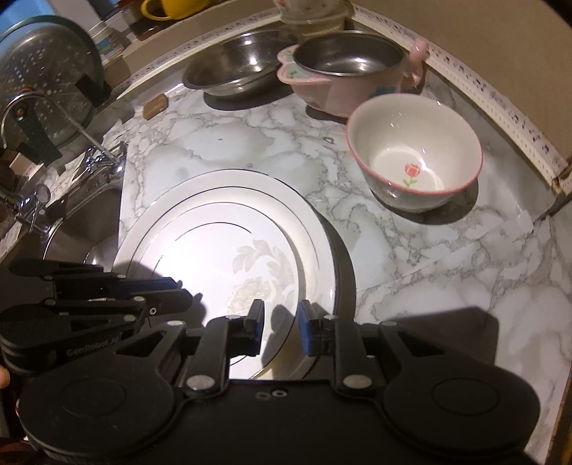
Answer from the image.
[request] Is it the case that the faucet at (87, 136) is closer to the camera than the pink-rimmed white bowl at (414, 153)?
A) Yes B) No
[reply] B
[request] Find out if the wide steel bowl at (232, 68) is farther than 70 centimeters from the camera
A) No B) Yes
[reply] A
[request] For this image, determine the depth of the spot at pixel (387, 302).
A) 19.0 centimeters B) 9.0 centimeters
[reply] A
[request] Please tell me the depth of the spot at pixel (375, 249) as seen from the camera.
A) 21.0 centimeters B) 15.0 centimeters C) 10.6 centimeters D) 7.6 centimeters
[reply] A
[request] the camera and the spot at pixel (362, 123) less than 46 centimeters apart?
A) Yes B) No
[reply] A
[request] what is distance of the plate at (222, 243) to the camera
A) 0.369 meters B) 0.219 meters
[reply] B
